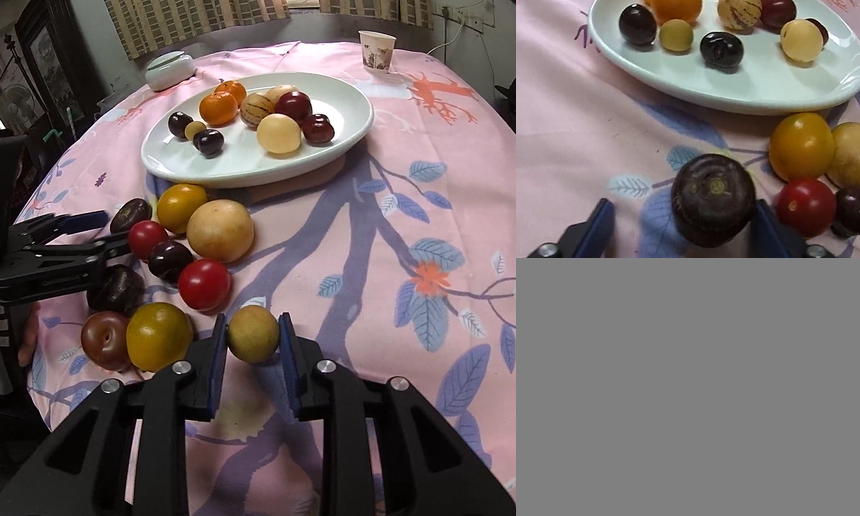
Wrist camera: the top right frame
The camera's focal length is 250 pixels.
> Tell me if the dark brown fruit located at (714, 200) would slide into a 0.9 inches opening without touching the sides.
no
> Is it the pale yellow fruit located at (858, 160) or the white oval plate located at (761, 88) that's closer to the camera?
the pale yellow fruit
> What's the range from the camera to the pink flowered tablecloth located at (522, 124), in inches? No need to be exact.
6 inches
